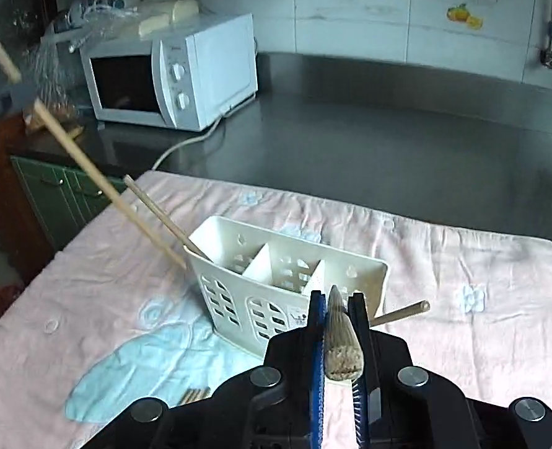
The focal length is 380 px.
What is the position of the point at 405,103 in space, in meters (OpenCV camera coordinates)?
(0.356, -0.340, 0.986)

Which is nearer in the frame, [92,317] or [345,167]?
[92,317]

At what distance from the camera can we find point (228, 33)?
894mm

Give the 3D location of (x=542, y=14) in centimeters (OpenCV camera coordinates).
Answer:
(65.2, -53.2, 67.8)

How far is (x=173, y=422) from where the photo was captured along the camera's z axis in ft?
0.238

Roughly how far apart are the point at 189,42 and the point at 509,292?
2.599 feet

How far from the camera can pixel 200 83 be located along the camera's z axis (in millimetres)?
854

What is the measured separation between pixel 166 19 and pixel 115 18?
14.8cm

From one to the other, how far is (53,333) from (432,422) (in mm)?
553

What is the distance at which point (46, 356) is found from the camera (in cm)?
43.9

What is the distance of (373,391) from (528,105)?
1.053 meters

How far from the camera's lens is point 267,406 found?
0.077 m

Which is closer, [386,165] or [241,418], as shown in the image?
[241,418]

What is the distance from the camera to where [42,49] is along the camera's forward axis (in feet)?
3.442

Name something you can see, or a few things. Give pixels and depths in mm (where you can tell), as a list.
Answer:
- chopstick [342,348]: 87 mm
- pink cloth [457,258]: 510 mm
- white utensil caddy [271,283]

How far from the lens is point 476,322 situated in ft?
1.379

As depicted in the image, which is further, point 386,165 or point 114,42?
point 114,42

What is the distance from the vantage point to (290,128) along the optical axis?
2.969 ft
